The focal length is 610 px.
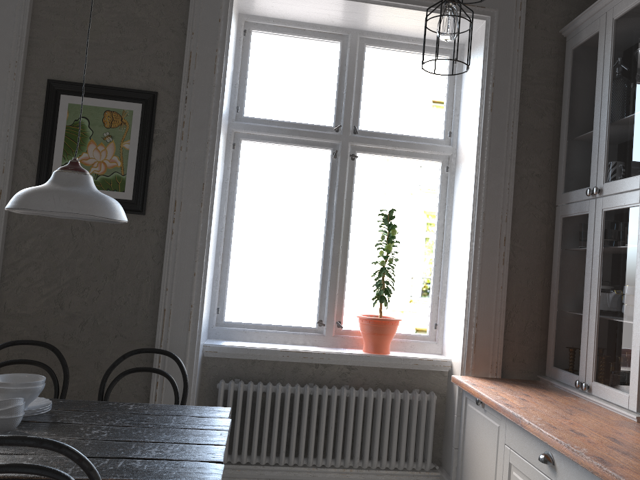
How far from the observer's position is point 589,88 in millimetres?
2943

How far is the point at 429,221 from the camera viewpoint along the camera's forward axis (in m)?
7.22

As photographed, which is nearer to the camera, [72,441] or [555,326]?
[72,441]

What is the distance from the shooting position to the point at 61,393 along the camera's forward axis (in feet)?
9.09

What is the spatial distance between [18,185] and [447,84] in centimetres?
240

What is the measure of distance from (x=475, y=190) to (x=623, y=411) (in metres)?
1.32

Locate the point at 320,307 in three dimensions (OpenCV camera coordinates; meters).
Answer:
(0.00, 0.39, 3.51)

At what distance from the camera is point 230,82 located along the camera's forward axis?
336 cm

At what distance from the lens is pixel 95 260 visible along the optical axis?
9.95 ft

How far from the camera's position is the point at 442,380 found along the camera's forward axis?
3.37m

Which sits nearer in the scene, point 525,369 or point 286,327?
point 525,369

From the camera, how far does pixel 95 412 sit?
240 centimetres

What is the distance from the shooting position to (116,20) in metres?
3.08

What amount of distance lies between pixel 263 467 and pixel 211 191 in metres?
1.46

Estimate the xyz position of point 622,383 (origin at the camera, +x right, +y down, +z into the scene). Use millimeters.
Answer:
(1258, 599, 2465)

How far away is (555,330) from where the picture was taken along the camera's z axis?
3081 mm

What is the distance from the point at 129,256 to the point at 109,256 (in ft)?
0.31

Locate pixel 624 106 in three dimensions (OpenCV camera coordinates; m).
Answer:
(1.35, -0.59, 2.62)

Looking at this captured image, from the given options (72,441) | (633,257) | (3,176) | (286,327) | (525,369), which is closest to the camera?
(72,441)

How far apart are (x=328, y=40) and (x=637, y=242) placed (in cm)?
208

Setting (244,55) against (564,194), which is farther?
(244,55)

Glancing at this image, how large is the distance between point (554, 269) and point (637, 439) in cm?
123

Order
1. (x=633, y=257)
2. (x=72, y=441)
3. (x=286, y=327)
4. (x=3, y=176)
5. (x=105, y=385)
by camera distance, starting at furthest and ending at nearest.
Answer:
1. (x=286, y=327)
2. (x=3, y=176)
3. (x=105, y=385)
4. (x=633, y=257)
5. (x=72, y=441)
